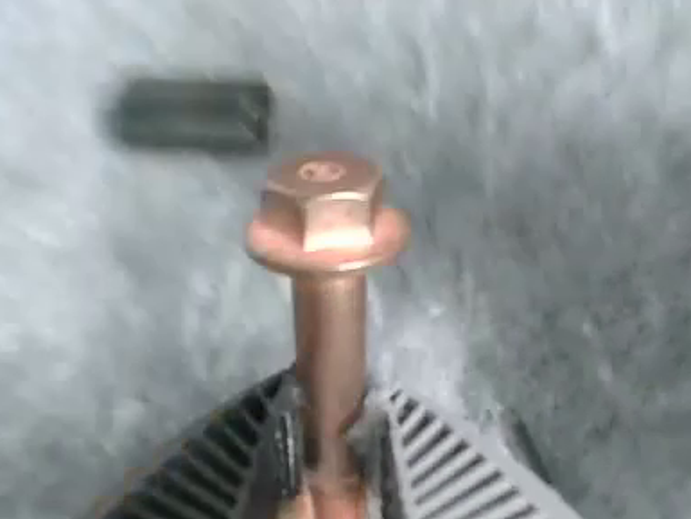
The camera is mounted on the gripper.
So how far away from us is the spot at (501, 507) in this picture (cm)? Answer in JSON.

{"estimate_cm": 9.5}

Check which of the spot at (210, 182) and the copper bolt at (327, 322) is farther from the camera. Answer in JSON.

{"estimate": "spot at (210, 182)"}

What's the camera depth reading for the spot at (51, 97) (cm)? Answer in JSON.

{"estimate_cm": 20.4}

